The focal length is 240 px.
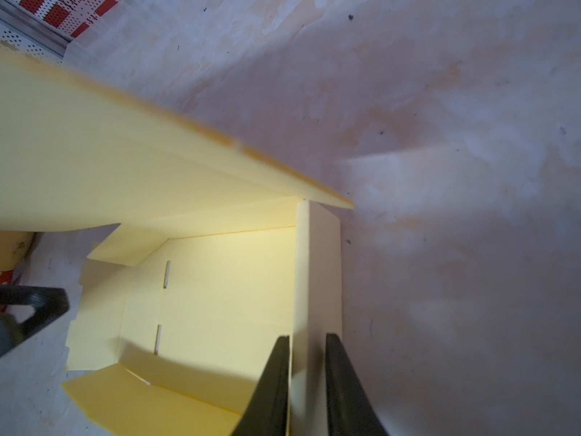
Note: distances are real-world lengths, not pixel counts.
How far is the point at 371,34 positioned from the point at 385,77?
3.3 centimetres

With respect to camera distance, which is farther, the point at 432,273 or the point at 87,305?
the point at 87,305

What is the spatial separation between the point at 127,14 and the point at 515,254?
549 mm

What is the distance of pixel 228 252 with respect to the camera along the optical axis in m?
0.160

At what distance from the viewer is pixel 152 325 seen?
0.618 ft

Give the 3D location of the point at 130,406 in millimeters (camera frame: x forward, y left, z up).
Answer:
(157, 97, -107)

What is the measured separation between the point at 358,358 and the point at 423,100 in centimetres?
12.5

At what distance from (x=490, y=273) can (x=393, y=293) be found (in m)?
0.039

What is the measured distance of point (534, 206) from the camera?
91 mm

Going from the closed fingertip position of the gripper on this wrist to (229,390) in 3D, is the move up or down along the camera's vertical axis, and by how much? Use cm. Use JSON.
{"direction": "down", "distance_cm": 4.4}

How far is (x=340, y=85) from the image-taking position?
151mm

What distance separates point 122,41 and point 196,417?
46.2cm

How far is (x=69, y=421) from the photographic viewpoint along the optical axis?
9.19 inches

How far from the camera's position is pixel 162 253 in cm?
19.4

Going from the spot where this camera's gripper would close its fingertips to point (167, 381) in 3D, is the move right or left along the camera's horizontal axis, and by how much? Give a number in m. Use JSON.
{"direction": "left", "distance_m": 0.086}

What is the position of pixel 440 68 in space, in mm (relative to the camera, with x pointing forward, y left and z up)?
(120, -78, 72)

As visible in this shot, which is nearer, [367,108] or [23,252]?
[367,108]

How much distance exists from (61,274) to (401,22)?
1.356 feet

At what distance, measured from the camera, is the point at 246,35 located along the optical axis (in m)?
0.214

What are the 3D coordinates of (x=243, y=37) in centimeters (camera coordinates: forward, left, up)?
(21.6, 4.1, 15.0)

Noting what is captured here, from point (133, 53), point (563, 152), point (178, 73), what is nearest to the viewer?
point (563, 152)

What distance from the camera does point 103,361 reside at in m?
0.206

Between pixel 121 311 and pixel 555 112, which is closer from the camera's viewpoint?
pixel 555 112

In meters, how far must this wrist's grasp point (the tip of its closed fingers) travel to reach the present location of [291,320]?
0.036

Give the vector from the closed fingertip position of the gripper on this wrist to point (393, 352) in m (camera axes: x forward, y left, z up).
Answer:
(0.012, -0.042, -0.008)

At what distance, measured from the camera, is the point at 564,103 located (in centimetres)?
9.2

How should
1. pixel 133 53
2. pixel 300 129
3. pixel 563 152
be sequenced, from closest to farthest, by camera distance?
pixel 563 152 → pixel 300 129 → pixel 133 53
